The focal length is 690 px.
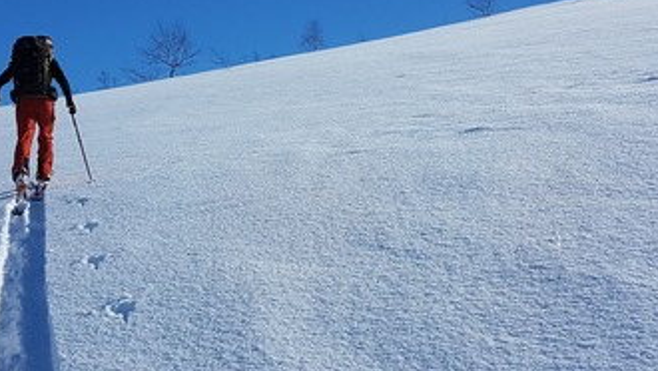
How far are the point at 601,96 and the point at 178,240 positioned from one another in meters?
4.15

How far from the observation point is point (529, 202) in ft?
13.3

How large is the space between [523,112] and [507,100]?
76 cm

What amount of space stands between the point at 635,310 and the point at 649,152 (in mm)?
2137

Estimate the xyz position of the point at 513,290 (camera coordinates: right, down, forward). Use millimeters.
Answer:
(804, 460, 3060)

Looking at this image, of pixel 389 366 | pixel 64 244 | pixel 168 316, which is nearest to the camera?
pixel 389 366

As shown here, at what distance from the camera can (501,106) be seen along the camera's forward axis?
6844 mm

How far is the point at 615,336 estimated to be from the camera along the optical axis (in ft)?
8.51

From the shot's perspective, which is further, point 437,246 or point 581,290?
point 437,246

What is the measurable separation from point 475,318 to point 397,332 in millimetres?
326

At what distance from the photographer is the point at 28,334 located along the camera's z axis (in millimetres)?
3386

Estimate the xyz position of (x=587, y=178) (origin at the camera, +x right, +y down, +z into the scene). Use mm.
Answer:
(1564, -41, 4267)

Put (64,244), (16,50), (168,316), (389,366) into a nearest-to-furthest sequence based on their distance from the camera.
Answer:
(389,366) < (168,316) < (64,244) < (16,50)

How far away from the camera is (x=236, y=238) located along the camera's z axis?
14.0 feet

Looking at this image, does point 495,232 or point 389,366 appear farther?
point 495,232

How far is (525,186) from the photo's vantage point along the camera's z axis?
4319mm

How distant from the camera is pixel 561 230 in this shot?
359 cm

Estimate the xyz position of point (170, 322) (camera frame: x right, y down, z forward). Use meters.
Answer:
(-0.76, 0.65, 3.26)

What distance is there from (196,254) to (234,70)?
1668 centimetres

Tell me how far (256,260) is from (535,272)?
150 centimetres

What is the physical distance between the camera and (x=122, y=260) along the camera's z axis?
4.21m

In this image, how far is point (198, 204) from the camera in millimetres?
5114

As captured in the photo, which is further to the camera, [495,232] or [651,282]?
[495,232]
